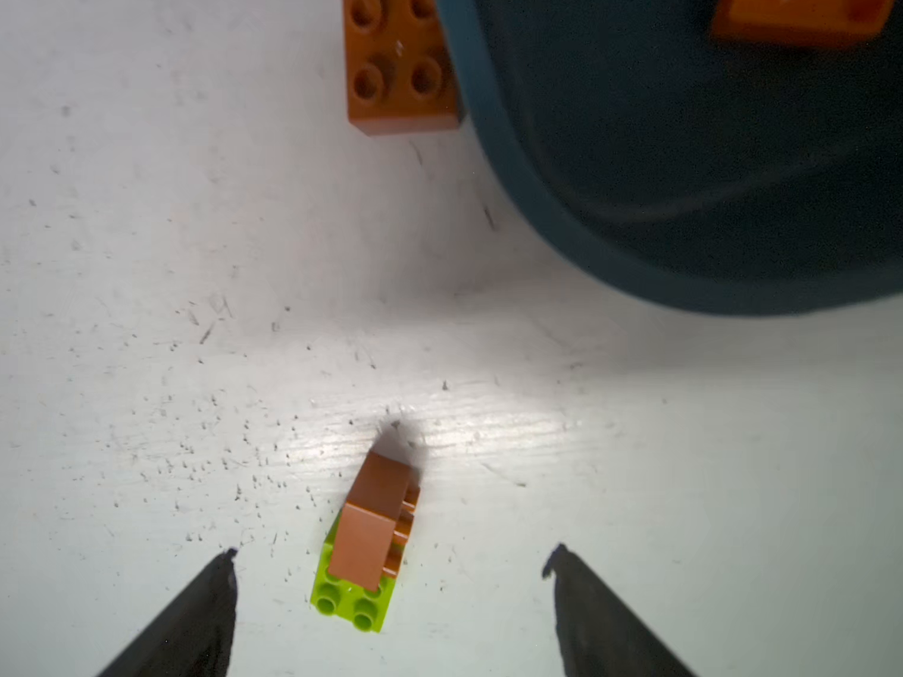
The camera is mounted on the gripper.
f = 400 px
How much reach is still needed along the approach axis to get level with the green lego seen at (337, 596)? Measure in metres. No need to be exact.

0.04 metres

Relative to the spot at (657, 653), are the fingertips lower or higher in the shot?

higher

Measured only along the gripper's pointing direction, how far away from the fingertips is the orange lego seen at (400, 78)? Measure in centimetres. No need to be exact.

7 centimetres

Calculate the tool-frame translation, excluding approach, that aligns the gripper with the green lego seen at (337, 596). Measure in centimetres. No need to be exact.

2 centimetres to the left and 7 centimetres down

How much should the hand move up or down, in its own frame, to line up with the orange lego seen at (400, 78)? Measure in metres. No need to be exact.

0.10 metres up

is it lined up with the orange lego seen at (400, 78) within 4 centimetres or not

no

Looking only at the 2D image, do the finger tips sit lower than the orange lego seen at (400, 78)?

yes

